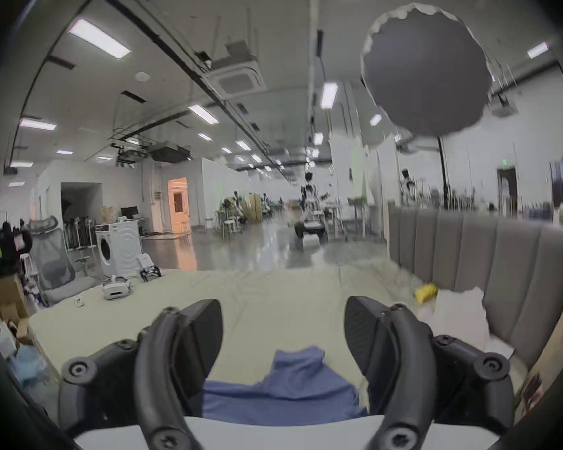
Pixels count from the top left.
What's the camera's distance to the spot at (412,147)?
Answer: 7.545 m.
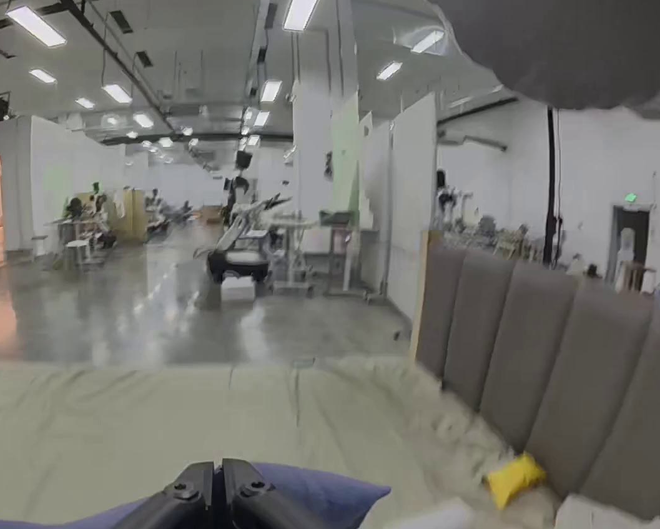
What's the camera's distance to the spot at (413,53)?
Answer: 6.986 m.
